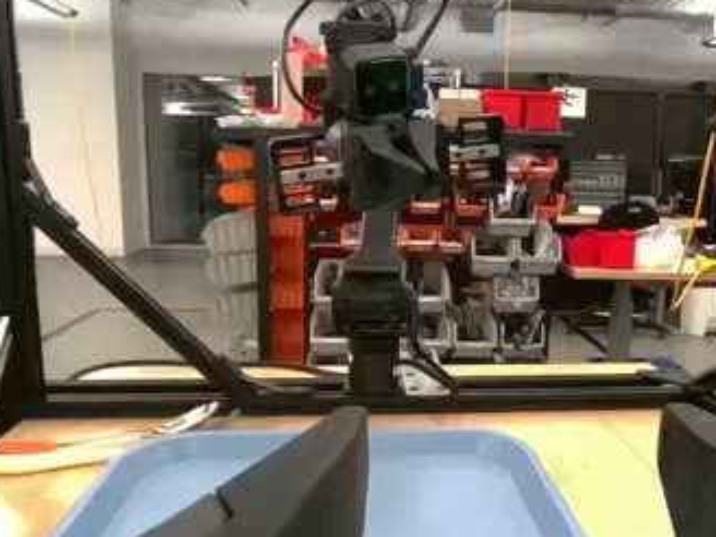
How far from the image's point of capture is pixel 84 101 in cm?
534.8

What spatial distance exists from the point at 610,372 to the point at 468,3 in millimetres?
4535

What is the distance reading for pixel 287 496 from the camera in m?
0.07

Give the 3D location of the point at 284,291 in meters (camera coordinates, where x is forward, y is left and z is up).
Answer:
(2.755, 0.269, -0.093)

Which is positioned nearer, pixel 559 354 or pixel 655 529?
pixel 655 529

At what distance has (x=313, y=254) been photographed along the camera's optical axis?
2.74 m

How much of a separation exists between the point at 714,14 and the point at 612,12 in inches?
29.82

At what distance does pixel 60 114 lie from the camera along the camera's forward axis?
17.510ft

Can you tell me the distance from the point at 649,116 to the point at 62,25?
13.501ft

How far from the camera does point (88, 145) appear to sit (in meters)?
5.35

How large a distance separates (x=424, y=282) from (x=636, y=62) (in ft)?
11.16

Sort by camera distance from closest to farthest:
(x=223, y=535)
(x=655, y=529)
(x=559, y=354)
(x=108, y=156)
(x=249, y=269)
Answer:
(x=223, y=535) < (x=655, y=529) < (x=249, y=269) < (x=559, y=354) < (x=108, y=156)

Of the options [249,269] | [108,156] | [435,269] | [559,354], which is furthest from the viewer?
[108,156]

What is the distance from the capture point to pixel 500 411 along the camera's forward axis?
0.74 m

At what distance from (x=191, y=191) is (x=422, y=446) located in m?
5.03

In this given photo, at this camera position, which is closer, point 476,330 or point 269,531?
point 269,531

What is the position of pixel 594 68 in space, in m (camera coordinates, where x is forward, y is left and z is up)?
(4.890, -1.676, 1.405)

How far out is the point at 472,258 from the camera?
227.8 centimetres

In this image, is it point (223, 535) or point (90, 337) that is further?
point (90, 337)

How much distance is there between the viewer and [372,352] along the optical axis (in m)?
0.76

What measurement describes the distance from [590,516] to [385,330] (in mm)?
304

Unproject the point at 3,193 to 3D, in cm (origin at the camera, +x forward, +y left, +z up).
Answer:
(72.2, 33.5, 7.0)

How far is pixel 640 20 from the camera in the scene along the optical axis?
16.060 ft
